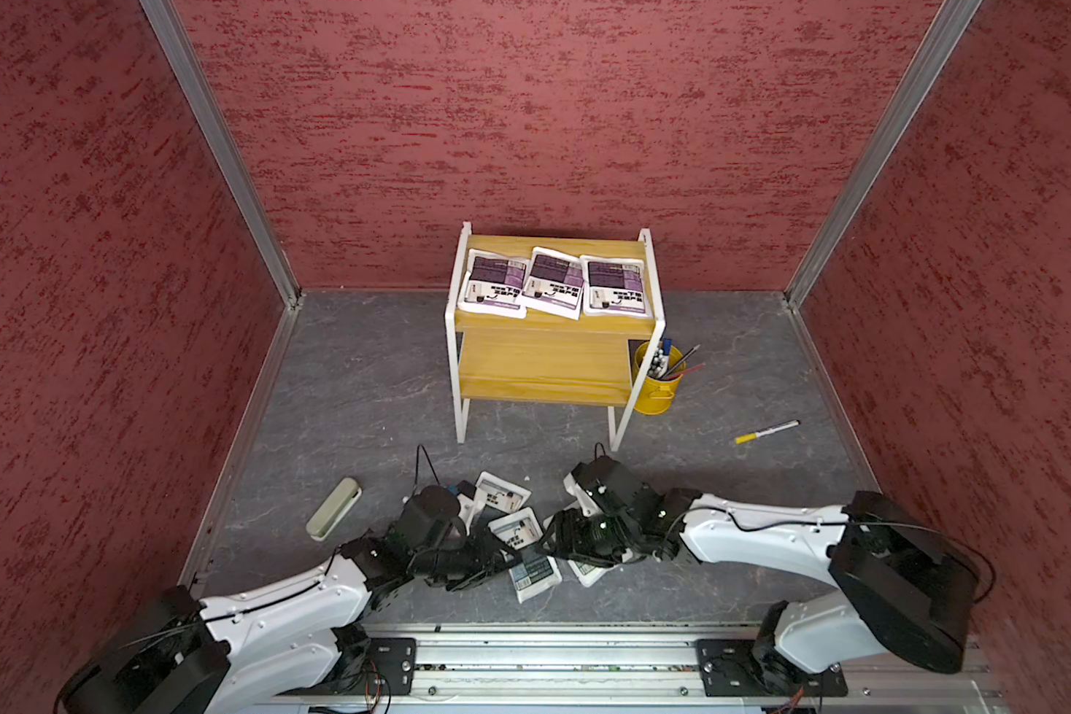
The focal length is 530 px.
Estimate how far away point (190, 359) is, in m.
0.891
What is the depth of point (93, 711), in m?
0.422
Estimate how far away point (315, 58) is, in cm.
86.5
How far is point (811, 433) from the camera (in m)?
1.009
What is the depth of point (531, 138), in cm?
97.0
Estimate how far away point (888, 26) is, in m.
0.833
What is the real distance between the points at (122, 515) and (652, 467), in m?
0.836
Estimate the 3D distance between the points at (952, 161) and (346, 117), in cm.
99.8
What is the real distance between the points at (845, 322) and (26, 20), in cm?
137.3
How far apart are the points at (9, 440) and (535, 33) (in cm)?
86.9
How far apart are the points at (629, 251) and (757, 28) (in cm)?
40.4
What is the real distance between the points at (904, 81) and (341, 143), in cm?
98.4
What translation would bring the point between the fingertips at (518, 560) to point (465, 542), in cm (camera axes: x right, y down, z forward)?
-7.4, -5.3, -6.6
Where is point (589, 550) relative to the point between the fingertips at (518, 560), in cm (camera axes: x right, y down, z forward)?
10.2, -3.7, -5.8
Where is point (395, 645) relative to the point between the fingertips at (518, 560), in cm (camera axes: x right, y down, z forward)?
-17.9, 10.9, -3.8
